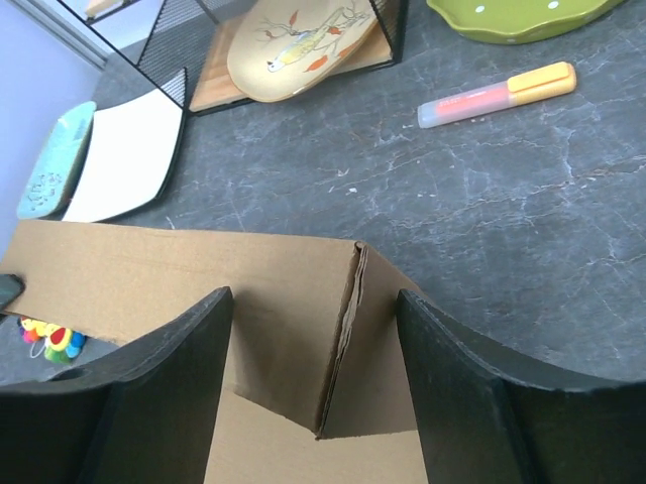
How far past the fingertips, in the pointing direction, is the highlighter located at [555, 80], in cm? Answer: About 19.6cm along the axis.
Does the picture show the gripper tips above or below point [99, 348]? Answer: The gripper tips appear above point [99, 348] in the picture.
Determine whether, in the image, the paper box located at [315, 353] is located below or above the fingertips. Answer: The paper box located at [315, 353] appears below the fingertips in the image.
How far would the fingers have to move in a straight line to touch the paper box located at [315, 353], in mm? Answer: approx 29mm
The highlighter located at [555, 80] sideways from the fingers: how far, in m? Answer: Close to 0.176m to the right.
